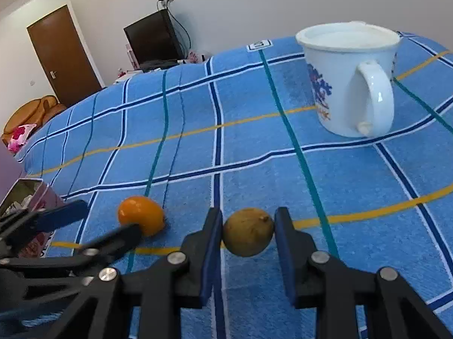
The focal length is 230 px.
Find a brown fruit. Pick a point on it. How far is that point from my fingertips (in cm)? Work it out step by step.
Where the fingertips would meet: at (248, 220), depth ≈ 12.9 cm
Brown fruit: at (247, 231), depth ≈ 11.2 cm
Ahead = object depth - fingertip depth = 11.2 - 12.9 = -1.7 cm
Right of the fingertips ≈ -0.1 cm
Down from the fingertips ≈ 0.1 cm
Total distance = sqrt(ahead^2 + right^2 + down^2) = sqrt((-1.7)^2 + (-0.1)^2 + 0.1^2) = 1.7 cm
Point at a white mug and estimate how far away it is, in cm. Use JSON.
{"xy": [348, 79], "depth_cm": 16.6}
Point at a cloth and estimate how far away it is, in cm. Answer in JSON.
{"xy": [403, 237], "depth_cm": 12.0}
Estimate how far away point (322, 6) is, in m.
0.928
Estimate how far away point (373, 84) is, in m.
0.141
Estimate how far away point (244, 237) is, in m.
0.111
